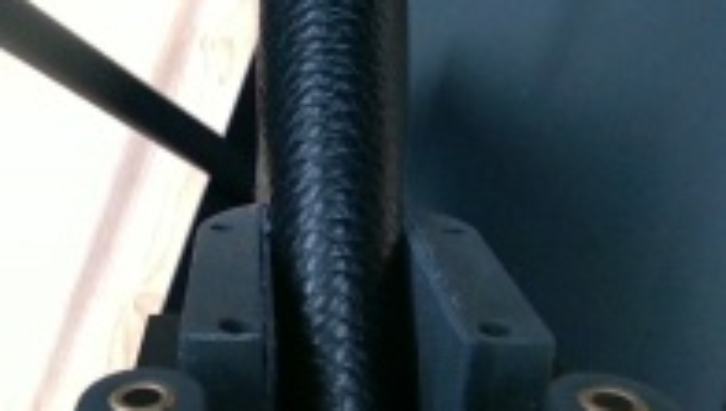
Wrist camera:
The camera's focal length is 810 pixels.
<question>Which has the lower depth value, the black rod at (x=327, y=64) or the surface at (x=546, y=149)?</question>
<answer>the black rod at (x=327, y=64)</answer>
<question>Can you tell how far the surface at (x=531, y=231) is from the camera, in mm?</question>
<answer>227 mm</answer>
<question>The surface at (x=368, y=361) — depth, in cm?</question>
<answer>9.2 cm</answer>
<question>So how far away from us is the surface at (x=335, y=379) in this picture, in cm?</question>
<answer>9.1 cm</answer>
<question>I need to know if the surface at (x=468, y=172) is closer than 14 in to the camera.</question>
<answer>yes</answer>
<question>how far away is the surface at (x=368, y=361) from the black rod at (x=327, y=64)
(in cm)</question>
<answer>3.8 cm</answer>
